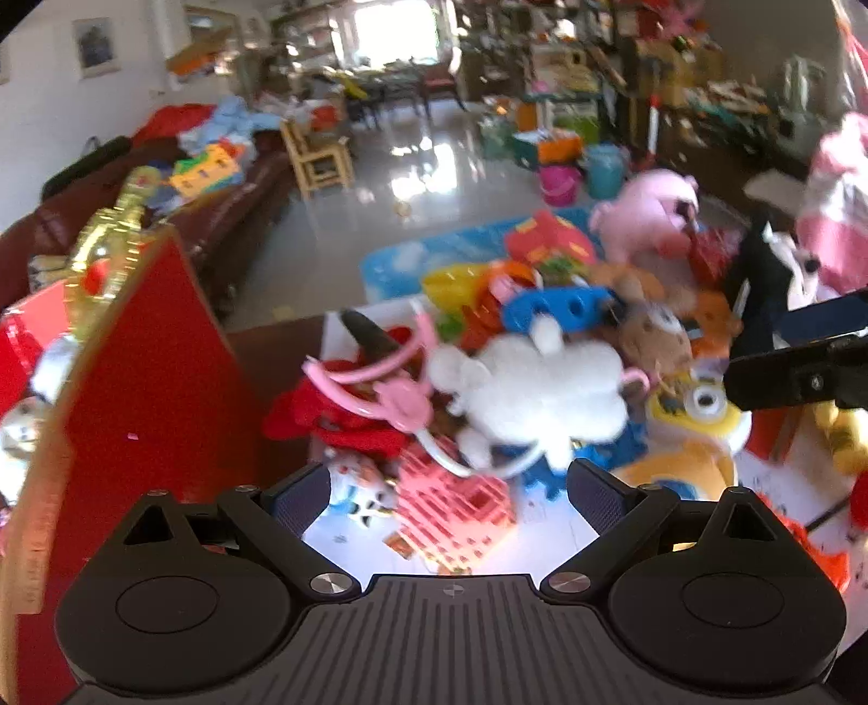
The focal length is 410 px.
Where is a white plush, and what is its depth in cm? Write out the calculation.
Pixel: (549, 395)
Edge pixels: (466, 416), (621, 376)
Size in the image = √((621 − 466)² + (416 − 376)²) = 160 px
Real size ≈ 11.9 cm
Distance from the camera = focal length × real size ÷ size in the image = 410 × 11.9 ÷ 160 = 30.5 cm
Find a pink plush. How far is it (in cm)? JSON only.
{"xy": [640, 221], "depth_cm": 41.6}
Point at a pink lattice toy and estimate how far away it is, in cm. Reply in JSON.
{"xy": [453, 520], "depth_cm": 24.4}
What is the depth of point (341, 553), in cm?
28.7
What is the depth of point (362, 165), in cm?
286.9
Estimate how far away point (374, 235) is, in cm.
187.7
